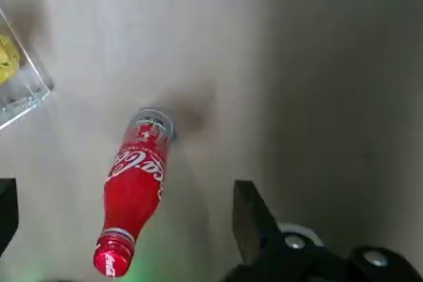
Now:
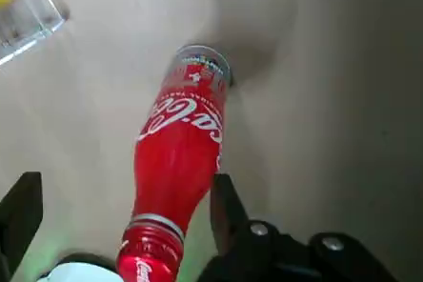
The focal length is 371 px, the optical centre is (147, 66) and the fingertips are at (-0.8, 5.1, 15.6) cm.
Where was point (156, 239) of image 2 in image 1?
[117, 242]
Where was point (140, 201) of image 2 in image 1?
[108, 219]
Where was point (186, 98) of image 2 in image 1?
[138, 151]
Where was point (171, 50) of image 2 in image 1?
[130, 112]
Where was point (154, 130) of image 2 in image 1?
[117, 174]
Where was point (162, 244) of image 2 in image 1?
[121, 245]
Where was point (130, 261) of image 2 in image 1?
[101, 256]
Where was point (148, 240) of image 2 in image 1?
[112, 242]
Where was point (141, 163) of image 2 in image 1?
[108, 196]
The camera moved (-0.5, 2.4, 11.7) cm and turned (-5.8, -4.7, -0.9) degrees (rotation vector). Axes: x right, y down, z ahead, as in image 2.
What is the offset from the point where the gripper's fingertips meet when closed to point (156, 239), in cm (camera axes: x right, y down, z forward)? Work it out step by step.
Same point in image 1: (117, 242)
Lens distortion: small
With the camera's turn undone = (117, 242) rotated by (5.8, 4.7, 0.9) degrees = (146, 197)
Disparity in y = 197 - 239 = -42 px
Pixels from centre = 197 - 66 = 131 px
Depth = (focal length * move down - pixels from centre * move ahead) / disparity = (371 * 2.4 - 131 * 11.7) / (-42) = (890.4 - 1532.7) / (-42) = -642.3 / (-42) = 15.3 cm
Right of the camera = (x - centre x) * depth / focal length = (156 - 147) * 15.3 / 371 = 0.4 cm
Down from the camera = (y - centre y) * depth / focal length = (239 - 66) * 15.3 / 371 = 7.1 cm
Offset = (right, down, depth) - fingertips = (0.4, 7.1, 15.3) - (-0.8, 5.1, 15.6) = (1.2, 2.0, -0.3) cm
Is that point where the fingertips would close? no
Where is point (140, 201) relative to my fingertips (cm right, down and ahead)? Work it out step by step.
Same point in image 1: (108, 219)
Lens distortion: small, but there's too little parallax to triangulate reliably
Estimated depth ≈ 18.8 cm
Right of the camera = (x - centre x) * depth / focal length = (140 - 147) * 18.8 / 371 = -0.4 cm
Down from the camera = (y - centre y) * depth / focal length = (201 - 66) * 18.8 / 371 = 6.8 cm
Offset = (right, down, depth) - fingertips = (-0.4, 6.8, 18.8) - (-0.8, 5.1, 15.6) = (0.4, 1.7, 3.2) cm
Is that point where the fingertips would close? no
